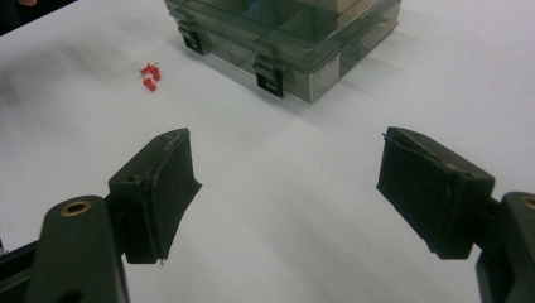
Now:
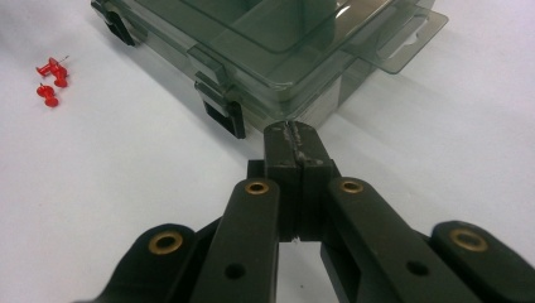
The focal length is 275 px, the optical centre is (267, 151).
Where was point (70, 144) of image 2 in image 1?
[168, 109]
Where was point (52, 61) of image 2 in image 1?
[149, 64]
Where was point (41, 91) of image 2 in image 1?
[145, 82]
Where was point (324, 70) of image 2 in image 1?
[330, 46]
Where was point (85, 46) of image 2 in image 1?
[168, 56]
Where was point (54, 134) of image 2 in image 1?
[156, 104]
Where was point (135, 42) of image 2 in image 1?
[203, 52]
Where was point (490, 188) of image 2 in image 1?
[431, 112]
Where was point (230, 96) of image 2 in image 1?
[276, 67]
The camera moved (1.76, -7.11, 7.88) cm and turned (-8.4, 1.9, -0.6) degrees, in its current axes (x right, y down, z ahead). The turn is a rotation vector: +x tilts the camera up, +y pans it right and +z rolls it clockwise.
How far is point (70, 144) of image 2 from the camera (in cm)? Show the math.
In image 1: (168, 109)
Lens distortion: small
Without the rotation = (168, 109) rotated by (8.4, -1.9, 0.6) degrees = (155, 64)
Parallax in x = 155 − 70 = 85 px
Pixels from centre = 155 − 267 = -112 px
Depth = (focal length × move right − pixels from centre × move ahead) / parallax = (275 × 1.76 − (-112) × 7.88) / 85 = (484 − (-882.56)) / 85 = 1366.56 / 85 = 16.1 cm
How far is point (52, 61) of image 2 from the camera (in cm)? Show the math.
In image 1: (149, 64)
Lens distortion: small
Without the rotation = (149, 64) rotated by (8.4, -1.9, 0.6) degrees = (132, 14)
Parallax in x = 132 − 52 = 80 px
Pixels from centre = 132 − 267 = -135 px
Depth = (focal length × move right − pixels from centre × move ahead) / parallax = (275 × 1.76 − (-135) × 7.88) / 80 = (484 − (-1063.8)) / 80 = 1547.8 / 80 = 19.3 cm
